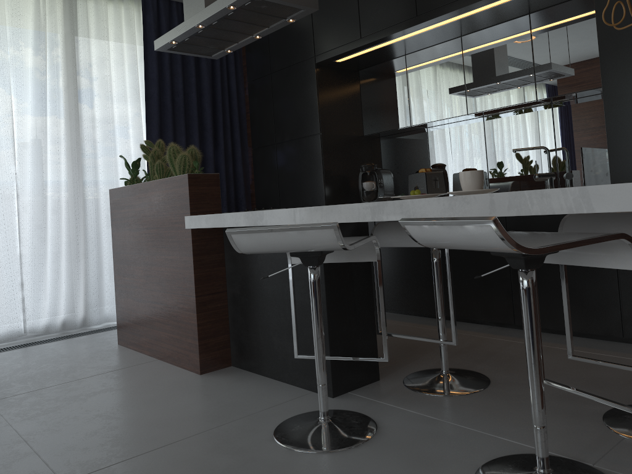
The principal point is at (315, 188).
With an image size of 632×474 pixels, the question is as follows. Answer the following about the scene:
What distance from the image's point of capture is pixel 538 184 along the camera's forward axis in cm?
359

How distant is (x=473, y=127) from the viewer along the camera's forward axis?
12.9ft

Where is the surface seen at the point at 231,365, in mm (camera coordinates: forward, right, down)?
(2713, -419, 880)

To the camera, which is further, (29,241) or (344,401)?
(29,241)

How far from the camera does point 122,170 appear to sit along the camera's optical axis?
4.25 meters

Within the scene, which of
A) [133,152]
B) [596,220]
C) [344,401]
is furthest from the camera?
[133,152]

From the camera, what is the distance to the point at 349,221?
176cm

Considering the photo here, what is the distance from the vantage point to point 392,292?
3678 millimetres

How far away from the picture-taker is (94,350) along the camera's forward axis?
325cm

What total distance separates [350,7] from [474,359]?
8.34 feet

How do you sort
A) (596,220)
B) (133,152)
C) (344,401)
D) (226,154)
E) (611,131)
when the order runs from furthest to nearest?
(226,154) > (133,152) > (611,131) > (344,401) > (596,220)

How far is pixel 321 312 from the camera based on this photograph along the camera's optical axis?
1.86m

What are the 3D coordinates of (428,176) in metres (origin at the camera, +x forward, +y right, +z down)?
(3.80, 0.78, -0.08)

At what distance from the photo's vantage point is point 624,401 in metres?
1.91

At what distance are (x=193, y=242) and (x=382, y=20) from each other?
79.9 inches

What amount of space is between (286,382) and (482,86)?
2.35 meters

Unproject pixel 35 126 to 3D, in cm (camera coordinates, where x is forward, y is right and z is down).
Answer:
(384, -198, -43)

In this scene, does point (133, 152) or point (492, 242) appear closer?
point (492, 242)

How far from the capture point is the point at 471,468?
4.99 ft

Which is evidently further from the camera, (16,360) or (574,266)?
(16,360)

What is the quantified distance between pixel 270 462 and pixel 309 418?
293 mm

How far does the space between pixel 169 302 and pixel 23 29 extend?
7.75 ft

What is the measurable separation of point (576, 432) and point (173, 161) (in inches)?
82.3
